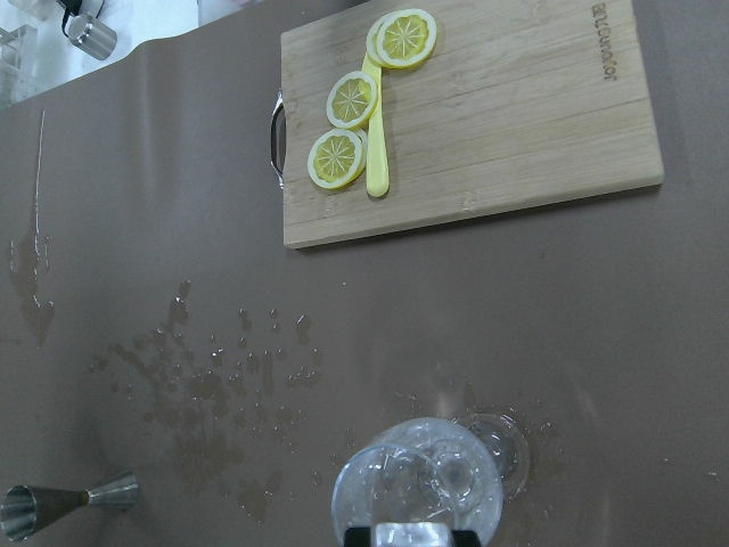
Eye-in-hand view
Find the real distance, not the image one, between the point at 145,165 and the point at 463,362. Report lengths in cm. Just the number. 45.6
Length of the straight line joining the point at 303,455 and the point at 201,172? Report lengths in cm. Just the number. 33.2
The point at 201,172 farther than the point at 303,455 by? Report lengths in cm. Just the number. 12.0
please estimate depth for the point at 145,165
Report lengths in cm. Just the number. 64.3
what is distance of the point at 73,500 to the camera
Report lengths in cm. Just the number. 50.2
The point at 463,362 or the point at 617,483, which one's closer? point at 617,483
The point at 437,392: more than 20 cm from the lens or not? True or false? true
